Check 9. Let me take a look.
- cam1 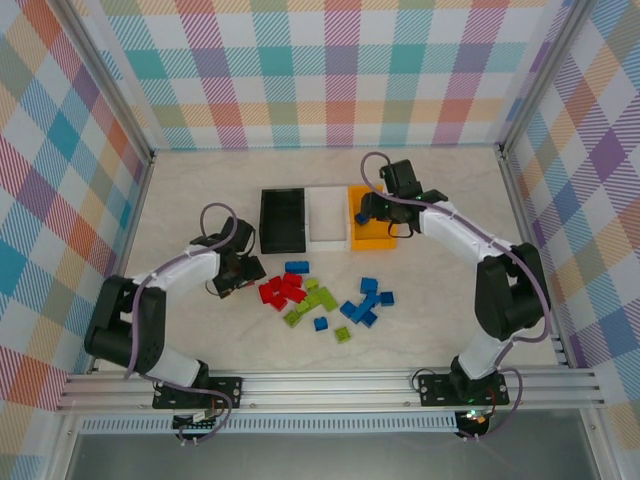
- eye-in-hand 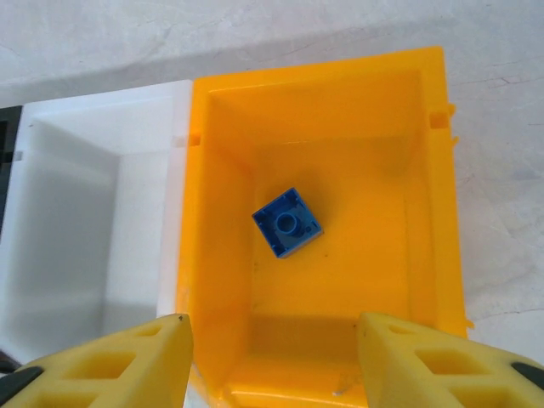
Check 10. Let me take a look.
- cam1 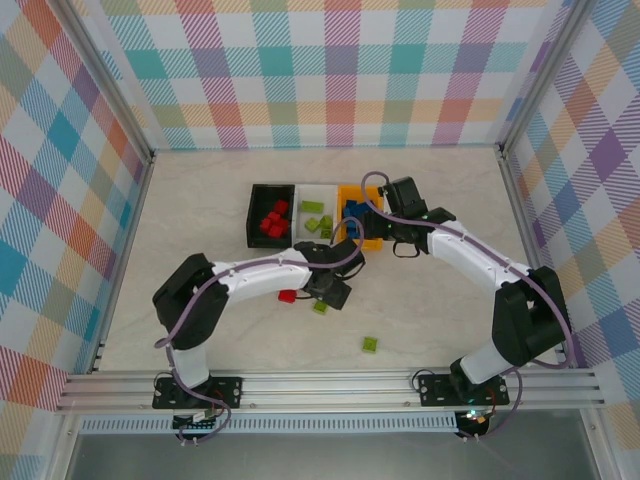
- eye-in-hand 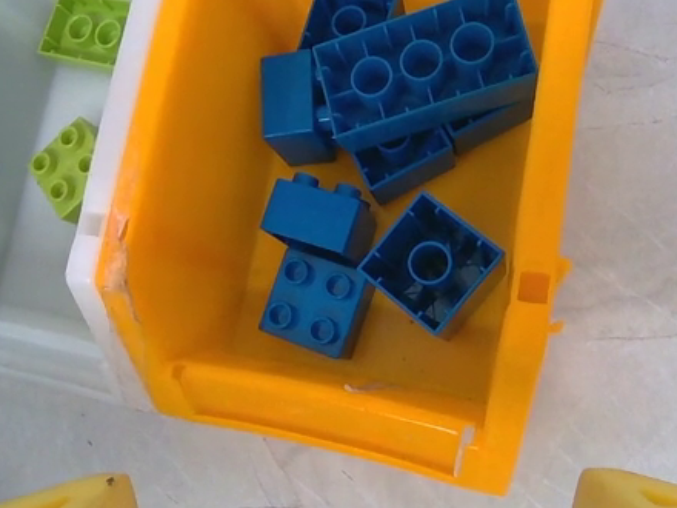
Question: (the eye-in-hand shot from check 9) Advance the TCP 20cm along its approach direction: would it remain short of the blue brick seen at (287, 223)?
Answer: No.

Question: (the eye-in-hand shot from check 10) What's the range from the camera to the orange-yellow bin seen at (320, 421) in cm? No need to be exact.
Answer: 18

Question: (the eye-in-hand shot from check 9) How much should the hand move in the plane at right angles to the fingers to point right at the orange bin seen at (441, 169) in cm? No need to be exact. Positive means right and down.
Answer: [7, -3]

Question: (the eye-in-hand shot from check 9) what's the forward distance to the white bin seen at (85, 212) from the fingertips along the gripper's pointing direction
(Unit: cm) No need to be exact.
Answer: 14

